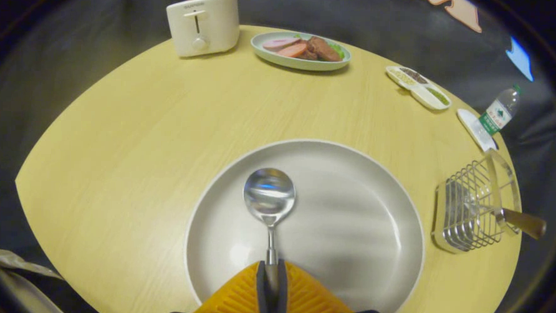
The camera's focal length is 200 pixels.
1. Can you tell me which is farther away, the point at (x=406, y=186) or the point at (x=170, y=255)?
the point at (x=406, y=186)
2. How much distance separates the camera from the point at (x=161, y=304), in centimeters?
11.4 centimetres
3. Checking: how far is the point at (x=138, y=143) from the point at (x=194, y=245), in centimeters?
17.4 centimetres
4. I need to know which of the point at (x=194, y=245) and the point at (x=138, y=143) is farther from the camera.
the point at (x=138, y=143)
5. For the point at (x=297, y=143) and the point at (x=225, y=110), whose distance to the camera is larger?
the point at (x=225, y=110)
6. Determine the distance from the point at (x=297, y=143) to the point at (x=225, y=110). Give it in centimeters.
12.5 centimetres
